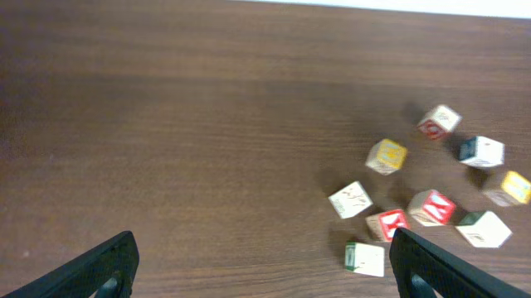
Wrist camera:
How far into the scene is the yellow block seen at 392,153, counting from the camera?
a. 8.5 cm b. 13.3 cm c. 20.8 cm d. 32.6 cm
d.
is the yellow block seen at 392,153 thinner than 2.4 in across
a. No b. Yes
b.
